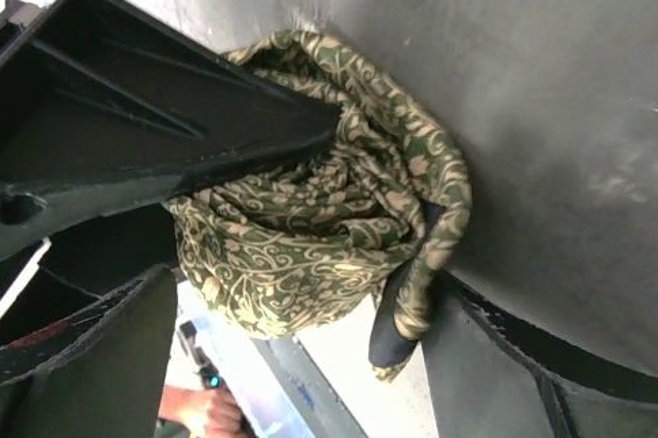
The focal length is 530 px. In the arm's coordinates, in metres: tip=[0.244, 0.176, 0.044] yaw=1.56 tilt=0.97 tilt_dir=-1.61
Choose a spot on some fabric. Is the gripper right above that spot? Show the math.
Fabric: pixel (284, 249)
Spot straight below the gripper: (296, 275)
Offset right in the image ≈ 0.004 m
Offset up in the image ≈ 0.021 m
Image right, in the arm's axes = (cos(yaw), sin(yaw)) = (cos(1.56), sin(1.56)) = (0.011, 1.000)
Image up, in the arm's axes = (-sin(yaw), cos(yaw)) = (-1.000, 0.011)
Move = offset right * image right + offset up * image up = 0.004 * (0.011, 1.000) + 0.021 * (-1.000, 0.011) = (-0.021, 0.004) m
New position = tip + move = (0.244, 0.176) + (-0.021, 0.004) = (0.223, 0.180) m
Distance to move = sqrt((-0.021)^2 + 0.004^2) = 0.021 m
Lined up (within 0.02 m)? 0.021 >= 0.02, so no
